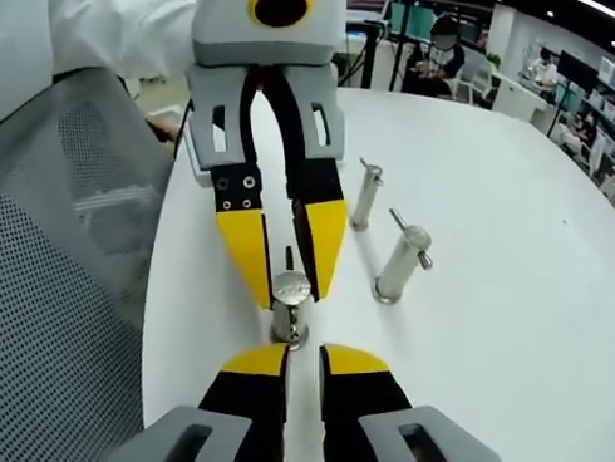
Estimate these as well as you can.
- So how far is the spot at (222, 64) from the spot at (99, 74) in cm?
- Roughly 21.2 centimetres.
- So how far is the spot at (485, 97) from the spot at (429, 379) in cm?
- Roughly 383.7 centimetres.
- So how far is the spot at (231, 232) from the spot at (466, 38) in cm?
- Roughly 593.0 centimetres.
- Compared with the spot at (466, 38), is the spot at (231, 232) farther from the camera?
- No.
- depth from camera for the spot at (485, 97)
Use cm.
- Roughly 260.5 centimetres from the viewpoint.
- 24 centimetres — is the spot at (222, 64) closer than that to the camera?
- Yes.
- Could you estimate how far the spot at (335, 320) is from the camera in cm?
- It's roughly 18.2 centimetres from the lens.
